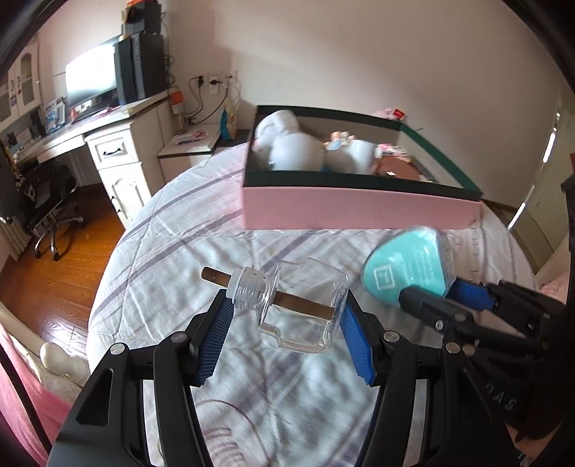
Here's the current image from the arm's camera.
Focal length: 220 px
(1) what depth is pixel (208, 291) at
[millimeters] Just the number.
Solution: 146
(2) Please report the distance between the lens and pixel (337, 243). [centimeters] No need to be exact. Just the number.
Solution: 19
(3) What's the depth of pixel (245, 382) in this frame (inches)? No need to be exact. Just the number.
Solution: 4
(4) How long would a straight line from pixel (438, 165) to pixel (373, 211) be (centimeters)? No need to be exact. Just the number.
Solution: 18
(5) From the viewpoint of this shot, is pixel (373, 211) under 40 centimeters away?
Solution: Yes
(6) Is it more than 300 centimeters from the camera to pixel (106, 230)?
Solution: No
